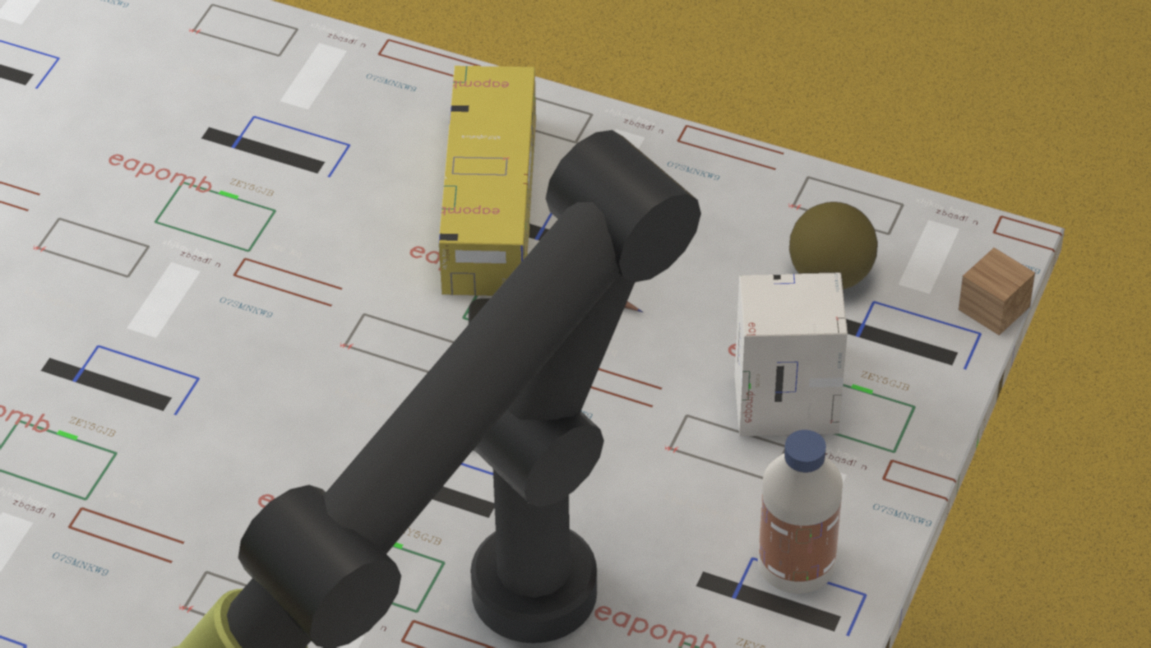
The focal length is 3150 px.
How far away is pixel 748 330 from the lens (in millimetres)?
2403

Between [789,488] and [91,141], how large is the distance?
29.57 inches

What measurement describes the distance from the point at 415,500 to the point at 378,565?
0.193 ft

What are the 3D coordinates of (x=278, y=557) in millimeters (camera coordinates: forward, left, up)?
(2001, 189, -148)

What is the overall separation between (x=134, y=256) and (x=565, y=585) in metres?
0.515

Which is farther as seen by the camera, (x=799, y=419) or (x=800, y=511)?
(x=799, y=419)

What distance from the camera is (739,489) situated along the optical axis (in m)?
2.456

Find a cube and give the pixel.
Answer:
(996, 291)

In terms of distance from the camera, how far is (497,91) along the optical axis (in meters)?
2.656

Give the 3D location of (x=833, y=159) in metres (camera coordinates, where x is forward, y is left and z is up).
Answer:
(3.751, -0.306, 0.196)

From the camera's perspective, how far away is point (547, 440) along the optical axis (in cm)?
219.6

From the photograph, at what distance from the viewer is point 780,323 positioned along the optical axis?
7.896 feet

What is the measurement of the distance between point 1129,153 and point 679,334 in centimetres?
134.0

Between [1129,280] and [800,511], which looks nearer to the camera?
[800,511]

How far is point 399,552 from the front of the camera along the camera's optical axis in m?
2.418

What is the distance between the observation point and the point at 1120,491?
3.418 metres

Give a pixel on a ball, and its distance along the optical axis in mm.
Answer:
(834, 243), 2539 mm

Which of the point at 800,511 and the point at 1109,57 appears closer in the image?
the point at 800,511

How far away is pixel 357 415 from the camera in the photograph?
8.228 ft
